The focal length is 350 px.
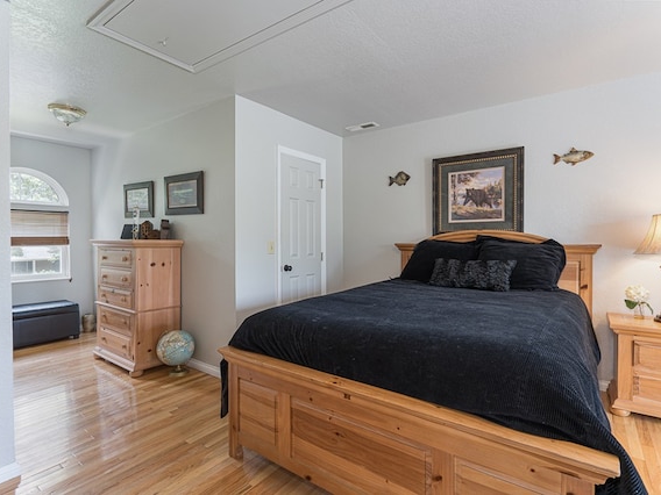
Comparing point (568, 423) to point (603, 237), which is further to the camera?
point (603, 237)

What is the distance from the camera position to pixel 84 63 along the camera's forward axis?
2.52 meters

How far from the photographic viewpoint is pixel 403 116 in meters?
3.55

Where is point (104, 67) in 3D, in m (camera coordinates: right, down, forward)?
(-1.67, -1.33, 2.58)

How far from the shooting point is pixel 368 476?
1444mm

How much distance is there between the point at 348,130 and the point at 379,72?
1.42 m

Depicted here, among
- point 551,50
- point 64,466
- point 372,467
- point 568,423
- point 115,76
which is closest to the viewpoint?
point 568,423

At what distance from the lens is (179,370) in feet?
10.8

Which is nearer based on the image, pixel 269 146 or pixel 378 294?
pixel 378 294

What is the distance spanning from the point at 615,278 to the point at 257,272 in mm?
3027

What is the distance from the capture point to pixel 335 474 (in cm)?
153

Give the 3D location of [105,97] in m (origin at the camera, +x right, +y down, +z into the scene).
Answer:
(-2.00, -1.34, 3.11)

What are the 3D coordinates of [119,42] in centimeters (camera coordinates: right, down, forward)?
(-135, -131, 223)

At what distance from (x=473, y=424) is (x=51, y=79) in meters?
3.68

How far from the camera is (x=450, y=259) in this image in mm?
3019

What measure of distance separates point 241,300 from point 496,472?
2.38 metres

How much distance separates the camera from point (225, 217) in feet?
10.3

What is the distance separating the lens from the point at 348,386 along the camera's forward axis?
4.86 feet

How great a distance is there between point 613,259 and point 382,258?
2.10 meters

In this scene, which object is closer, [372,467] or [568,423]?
[568,423]

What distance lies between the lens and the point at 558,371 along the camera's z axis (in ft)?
3.77

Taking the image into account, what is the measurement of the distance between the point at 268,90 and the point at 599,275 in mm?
3163

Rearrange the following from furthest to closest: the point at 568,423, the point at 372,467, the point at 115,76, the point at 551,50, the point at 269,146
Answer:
the point at 269,146, the point at 115,76, the point at 551,50, the point at 372,467, the point at 568,423
